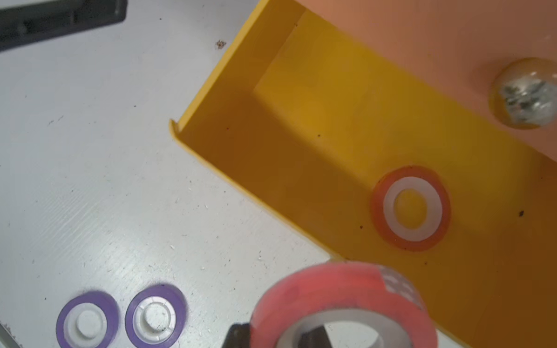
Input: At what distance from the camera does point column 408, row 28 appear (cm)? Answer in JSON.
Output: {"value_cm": 12.1}
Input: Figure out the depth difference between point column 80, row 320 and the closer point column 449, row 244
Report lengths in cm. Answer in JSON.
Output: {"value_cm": 5.5}
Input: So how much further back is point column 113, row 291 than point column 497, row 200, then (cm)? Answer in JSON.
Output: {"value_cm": 5.4}
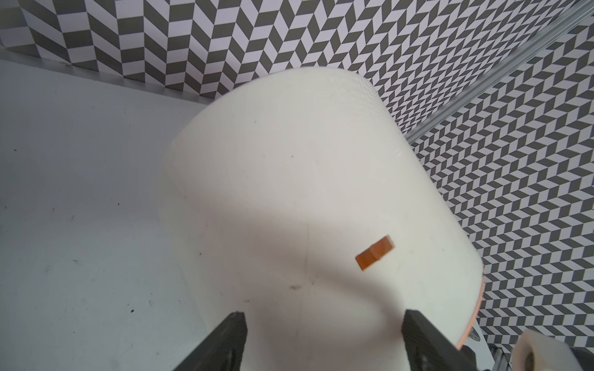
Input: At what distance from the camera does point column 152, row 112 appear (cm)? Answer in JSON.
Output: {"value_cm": 29.9}
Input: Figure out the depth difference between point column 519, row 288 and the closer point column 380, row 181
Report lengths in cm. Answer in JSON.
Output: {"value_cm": 47.0}
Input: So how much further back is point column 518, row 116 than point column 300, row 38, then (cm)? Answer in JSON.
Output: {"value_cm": 23.1}
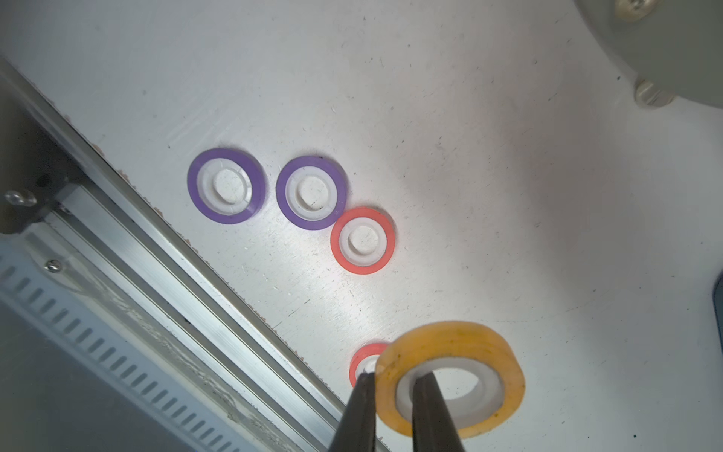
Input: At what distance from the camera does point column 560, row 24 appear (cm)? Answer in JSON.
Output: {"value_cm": 19.4}
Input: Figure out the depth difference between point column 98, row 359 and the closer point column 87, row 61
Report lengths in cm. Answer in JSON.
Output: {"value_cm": 4.5}
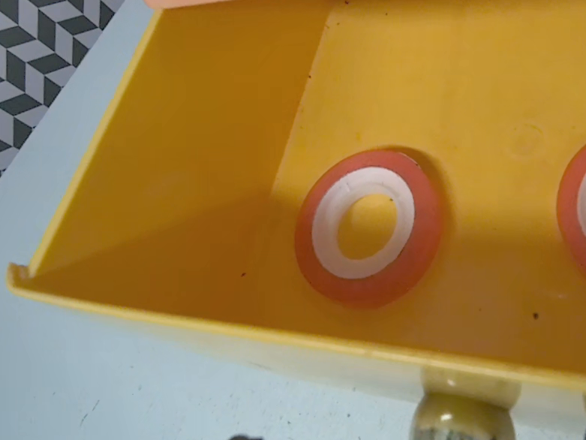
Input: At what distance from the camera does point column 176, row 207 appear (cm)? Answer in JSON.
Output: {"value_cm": 17.6}
